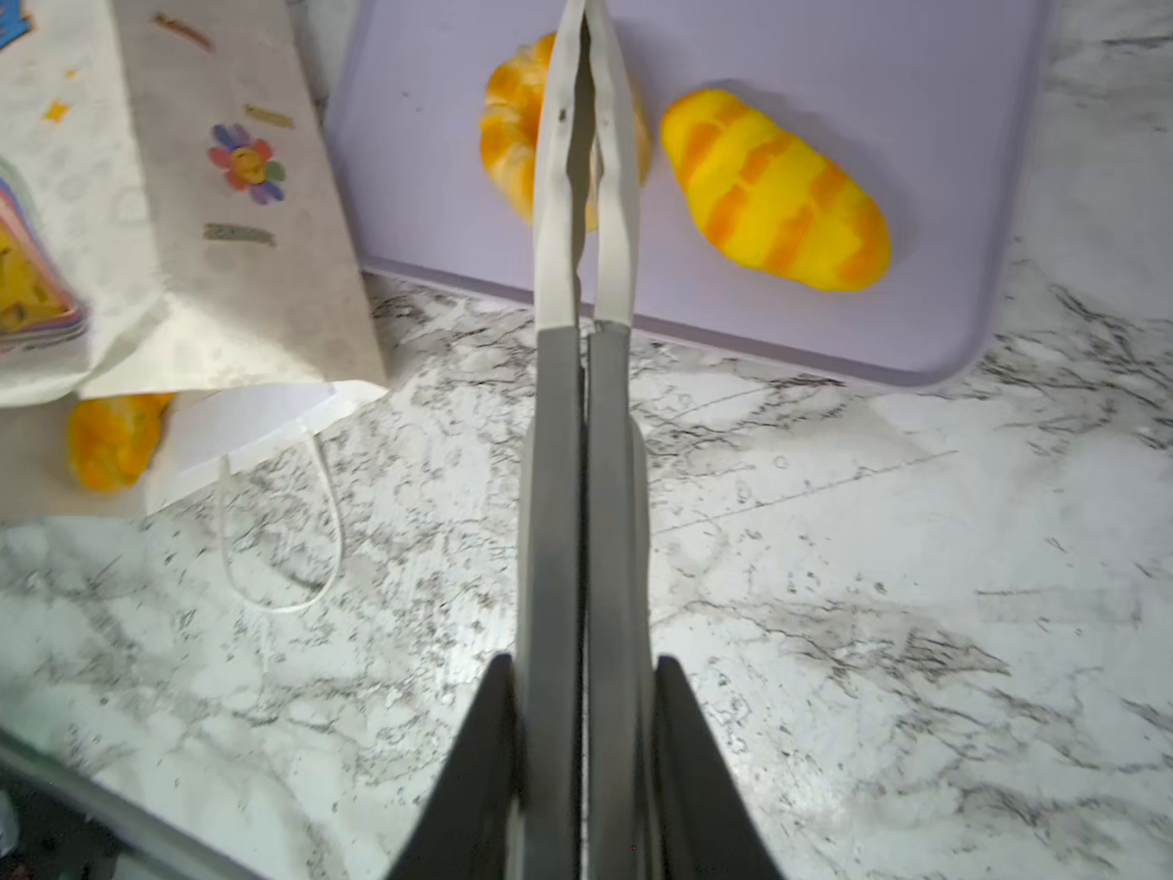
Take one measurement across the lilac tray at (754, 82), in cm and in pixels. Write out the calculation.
Physical size: about 38.9 cm
Edge pixels: (360, 10), (1025, 132)
Size in the image = sqrt((1025 - 360)^2 + (132 - 10)^2) = 676 px
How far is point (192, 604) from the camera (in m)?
0.368
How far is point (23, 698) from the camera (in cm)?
39.8
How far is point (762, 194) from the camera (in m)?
0.258
